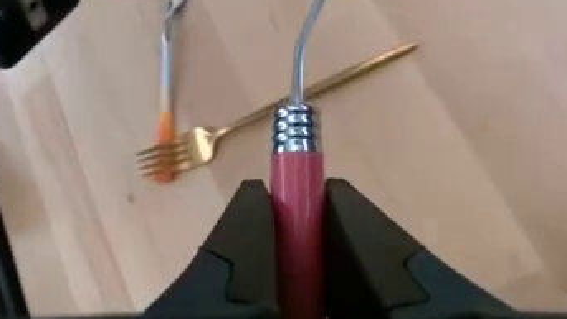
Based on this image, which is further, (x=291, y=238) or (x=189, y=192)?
(x=189, y=192)

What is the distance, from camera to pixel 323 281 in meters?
0.09

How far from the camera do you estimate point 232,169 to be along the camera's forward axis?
0.34 metres

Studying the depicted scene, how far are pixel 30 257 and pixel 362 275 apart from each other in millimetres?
397

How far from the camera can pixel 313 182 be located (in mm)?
95

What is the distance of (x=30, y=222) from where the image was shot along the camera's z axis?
16.04 inches

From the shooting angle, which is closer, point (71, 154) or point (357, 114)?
point (357, 114)

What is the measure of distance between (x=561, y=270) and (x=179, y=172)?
22.2cm

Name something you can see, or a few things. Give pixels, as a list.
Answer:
- red-handled fork [301,70]

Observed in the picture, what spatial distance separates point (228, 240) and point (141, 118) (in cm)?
30.8

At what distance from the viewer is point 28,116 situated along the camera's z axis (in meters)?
0.42

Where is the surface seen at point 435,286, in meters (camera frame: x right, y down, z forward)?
(0.018, 0.015, 0.066)

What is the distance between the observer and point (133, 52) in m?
0.38

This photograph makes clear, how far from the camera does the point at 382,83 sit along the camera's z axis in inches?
11.90

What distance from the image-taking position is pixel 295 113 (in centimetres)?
9.6

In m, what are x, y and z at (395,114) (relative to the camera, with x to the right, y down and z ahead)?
(0.061, -0.025, 0.298)

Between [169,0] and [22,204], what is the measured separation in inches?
7.79

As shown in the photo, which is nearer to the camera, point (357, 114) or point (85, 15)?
point (357, 114)
